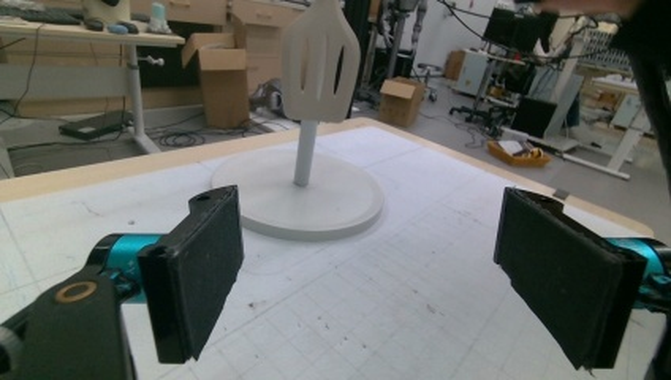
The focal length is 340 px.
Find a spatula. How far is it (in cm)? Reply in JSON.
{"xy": [320, 49], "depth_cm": 34.2}
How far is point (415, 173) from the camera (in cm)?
54.2
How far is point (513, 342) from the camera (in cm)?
27.0
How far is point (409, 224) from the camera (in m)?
0.403
